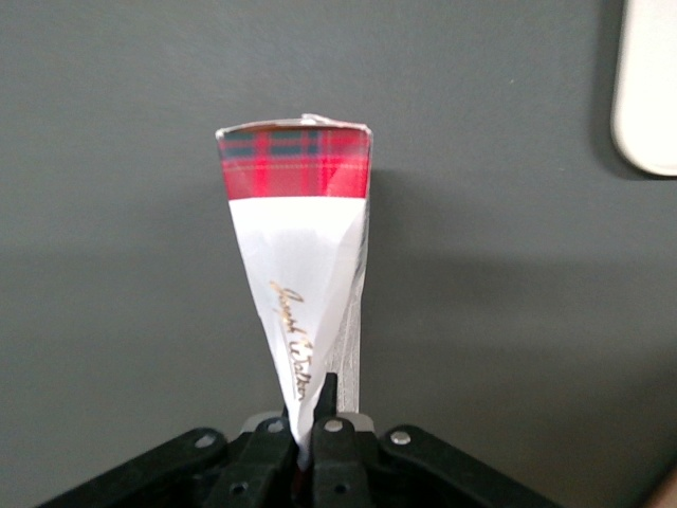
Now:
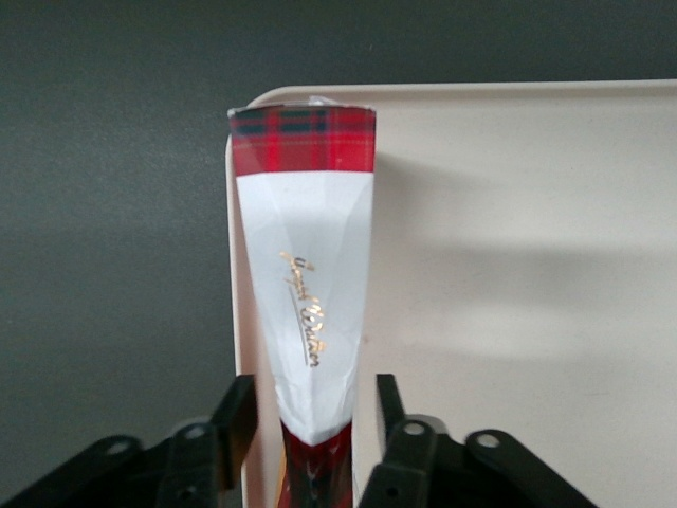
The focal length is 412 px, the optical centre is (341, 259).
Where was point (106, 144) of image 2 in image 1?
out of view
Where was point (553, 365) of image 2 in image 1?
out of view
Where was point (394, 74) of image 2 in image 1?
out of view
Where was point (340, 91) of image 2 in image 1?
out of view
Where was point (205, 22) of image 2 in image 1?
out of view
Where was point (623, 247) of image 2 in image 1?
out of view
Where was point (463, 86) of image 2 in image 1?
out of view
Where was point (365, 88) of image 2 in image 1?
out of view
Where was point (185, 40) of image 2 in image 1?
out of view
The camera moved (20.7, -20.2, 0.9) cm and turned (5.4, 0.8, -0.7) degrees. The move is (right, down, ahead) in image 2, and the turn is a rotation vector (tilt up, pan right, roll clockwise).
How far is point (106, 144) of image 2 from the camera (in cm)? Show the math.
Match in image 1: out of view, so can't triangulate
Depth by eye ≈ 21.5 cm
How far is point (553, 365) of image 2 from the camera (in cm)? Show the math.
Match in image 1: out of view, so can't triangulate
Depth by eye ≈ 22.0 cm
